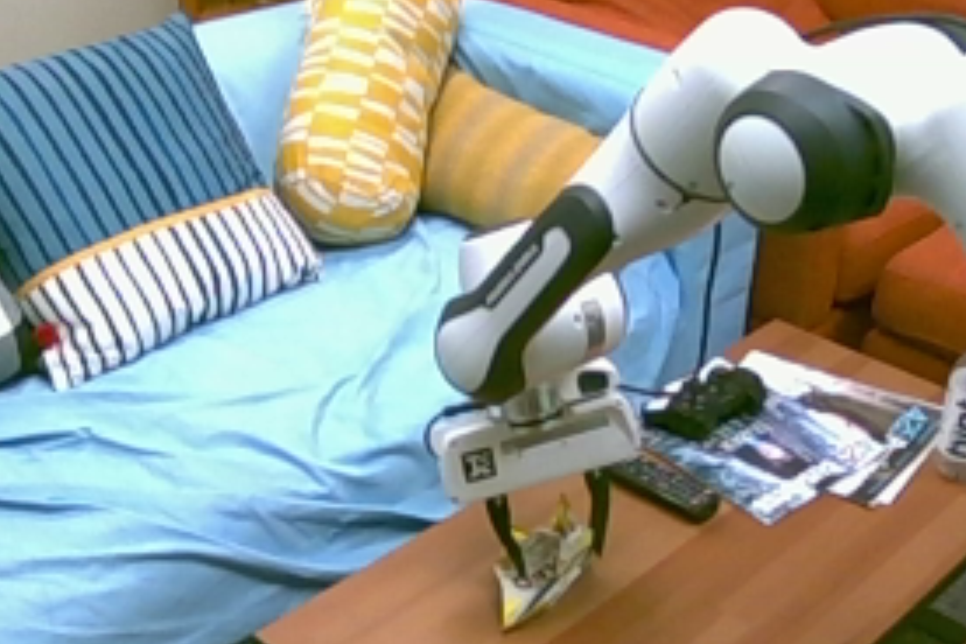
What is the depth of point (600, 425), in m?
1.357
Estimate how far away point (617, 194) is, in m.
1.032
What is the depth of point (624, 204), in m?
1.032
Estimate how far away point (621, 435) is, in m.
1.362
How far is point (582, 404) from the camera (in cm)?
133.2
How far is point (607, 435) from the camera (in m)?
1.359
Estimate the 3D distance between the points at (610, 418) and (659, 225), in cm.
34.4
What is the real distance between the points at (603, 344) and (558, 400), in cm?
10.6
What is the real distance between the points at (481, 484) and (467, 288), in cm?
19.3
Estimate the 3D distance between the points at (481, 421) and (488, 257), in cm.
16.5
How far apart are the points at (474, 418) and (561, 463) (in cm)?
9.7
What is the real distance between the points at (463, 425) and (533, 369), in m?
0.178
